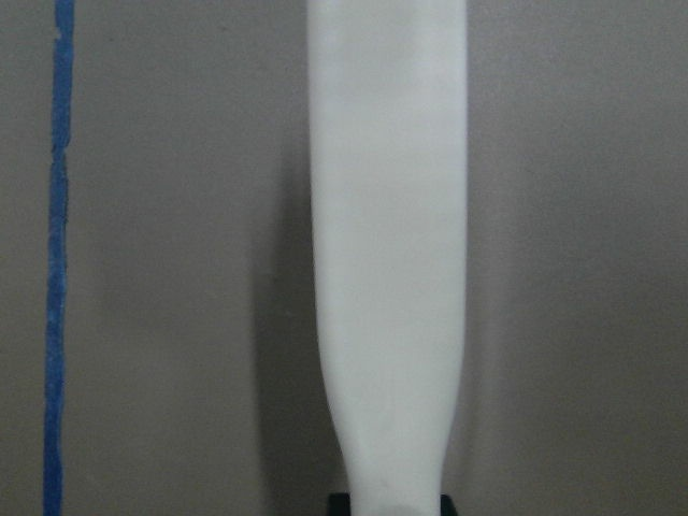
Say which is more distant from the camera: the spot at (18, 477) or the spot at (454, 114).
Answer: The spot at (18, 477).
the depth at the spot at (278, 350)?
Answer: 246 millimeters.
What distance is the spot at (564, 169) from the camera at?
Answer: 245 millimeters.
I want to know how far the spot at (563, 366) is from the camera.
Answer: 245 millimeters.
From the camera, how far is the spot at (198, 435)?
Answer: 247 millimeters.
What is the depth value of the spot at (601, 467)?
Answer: 245 millimeters.
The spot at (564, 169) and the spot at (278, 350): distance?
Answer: 167 millimeters.
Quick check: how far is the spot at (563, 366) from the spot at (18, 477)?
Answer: 277 millimeters.
